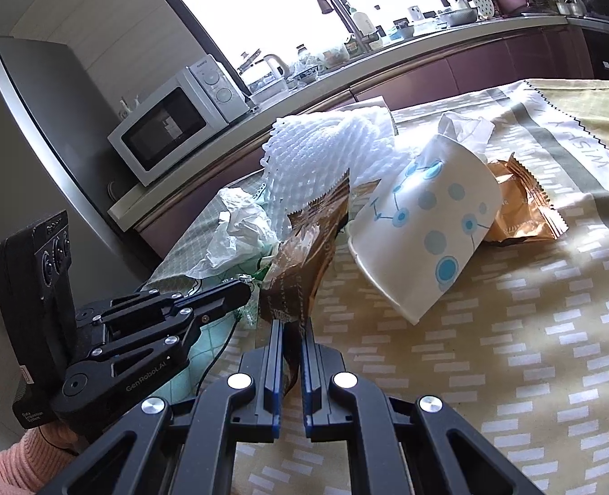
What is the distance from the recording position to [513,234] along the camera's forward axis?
12.3 centimetres

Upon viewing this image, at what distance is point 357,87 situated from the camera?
640 mm

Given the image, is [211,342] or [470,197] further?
[211,342]

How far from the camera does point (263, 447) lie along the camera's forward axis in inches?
4.53

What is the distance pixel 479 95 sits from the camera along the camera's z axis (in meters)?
0.30

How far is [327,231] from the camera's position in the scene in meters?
0.12

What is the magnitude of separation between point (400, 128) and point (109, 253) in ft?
2.51

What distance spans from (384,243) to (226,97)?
859 mm

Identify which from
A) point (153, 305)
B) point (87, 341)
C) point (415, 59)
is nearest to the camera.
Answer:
point (87, 341)

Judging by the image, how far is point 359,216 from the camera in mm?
167

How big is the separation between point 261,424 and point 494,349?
4.11 inches

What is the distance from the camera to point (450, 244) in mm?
111

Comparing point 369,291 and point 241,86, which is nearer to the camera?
point 369,291

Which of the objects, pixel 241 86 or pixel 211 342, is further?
pixel 241 86

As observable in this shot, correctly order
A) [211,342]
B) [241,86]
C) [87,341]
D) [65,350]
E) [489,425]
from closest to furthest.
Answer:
[489,425], [65,350], [87,341], [211,342], [241,86]

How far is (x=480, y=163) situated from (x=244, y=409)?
0.443 feet

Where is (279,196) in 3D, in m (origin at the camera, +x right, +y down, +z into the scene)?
(-0.019, -0.038, 0.204)

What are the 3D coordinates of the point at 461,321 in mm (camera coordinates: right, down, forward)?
(78, 35, 118)

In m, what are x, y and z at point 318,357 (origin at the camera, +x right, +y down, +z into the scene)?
(0.005, 0.039, 0.093)

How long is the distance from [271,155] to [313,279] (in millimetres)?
137

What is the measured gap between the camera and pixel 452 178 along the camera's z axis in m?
0.11

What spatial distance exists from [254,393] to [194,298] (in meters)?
0.11

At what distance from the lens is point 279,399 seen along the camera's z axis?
72 millimetres
